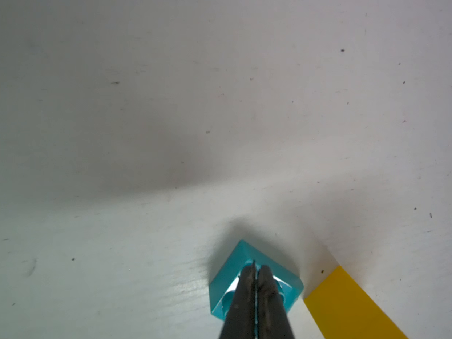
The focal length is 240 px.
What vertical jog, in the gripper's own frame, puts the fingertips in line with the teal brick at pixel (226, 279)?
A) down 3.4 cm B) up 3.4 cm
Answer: A
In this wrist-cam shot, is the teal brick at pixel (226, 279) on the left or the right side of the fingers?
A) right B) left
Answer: B
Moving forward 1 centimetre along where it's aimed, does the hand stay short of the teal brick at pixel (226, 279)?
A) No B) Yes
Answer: B
